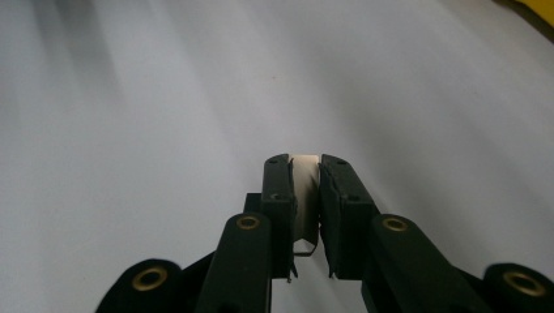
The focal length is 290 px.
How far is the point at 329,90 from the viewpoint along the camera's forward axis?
0.151 meters

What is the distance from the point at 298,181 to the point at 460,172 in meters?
0.084

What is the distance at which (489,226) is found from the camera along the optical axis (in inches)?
4.70

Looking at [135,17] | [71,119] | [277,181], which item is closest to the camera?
[277,181]

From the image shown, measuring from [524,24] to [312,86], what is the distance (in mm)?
125

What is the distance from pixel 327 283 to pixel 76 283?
10.8 centimetres

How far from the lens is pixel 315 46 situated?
0.163m

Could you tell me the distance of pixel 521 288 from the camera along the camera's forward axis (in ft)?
0.171

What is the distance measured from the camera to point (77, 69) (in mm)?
169

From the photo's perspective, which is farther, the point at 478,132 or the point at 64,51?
the point at 64,51

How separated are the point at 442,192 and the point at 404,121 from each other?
3.8 centimetres

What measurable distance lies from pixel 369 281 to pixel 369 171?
0.070 meters

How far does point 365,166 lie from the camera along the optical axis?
0.438ft

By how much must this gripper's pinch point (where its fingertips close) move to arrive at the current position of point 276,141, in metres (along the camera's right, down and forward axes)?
(-0.009, -0.014, 0.029)

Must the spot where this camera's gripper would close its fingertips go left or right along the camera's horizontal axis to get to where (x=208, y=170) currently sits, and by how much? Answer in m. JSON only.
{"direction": "left", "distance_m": 0.042}

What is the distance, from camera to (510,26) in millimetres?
159

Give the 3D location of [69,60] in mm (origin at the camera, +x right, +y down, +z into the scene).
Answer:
(-127, -59, 173)

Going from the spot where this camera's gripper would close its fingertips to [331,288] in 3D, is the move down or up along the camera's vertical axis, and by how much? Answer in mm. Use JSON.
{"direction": "down", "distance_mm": 47}

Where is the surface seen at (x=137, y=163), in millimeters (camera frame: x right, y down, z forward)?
(-70, 4, 143)

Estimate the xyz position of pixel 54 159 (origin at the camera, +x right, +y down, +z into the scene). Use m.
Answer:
(-0.116, 0.002, 0.147)

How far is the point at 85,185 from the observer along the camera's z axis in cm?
14.0

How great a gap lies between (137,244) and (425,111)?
0.151 meters

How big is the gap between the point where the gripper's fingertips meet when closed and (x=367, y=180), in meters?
0.038

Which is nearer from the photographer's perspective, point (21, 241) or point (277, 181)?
point (277, 181)

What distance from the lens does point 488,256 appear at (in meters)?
0.115

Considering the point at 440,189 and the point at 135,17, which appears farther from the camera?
the point at 135,17

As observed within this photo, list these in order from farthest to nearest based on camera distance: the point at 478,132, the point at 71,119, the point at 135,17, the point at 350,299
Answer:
1. the point at 135,17
2. the point at 71,119
3. the point at 478,132
4. the point at 350,299
